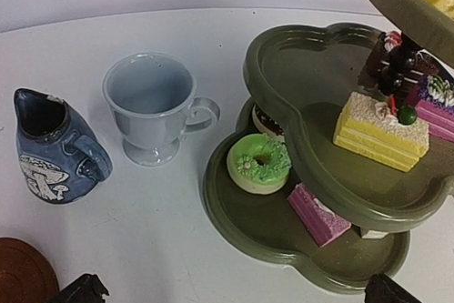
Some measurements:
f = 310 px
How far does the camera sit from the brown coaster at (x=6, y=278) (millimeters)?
I'd say 213 millimeters.
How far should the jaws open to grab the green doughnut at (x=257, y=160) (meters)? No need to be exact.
It measures about 0.07 meters.
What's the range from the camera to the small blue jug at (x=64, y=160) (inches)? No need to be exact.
Approximately 10 inches.
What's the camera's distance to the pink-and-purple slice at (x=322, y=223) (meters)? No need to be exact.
That's 0.29 meters.
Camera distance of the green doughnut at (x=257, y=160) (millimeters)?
335 millimeters from the camera.
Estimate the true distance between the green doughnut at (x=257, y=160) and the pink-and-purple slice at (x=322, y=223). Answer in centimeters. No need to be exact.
It's about 10 centimeters.
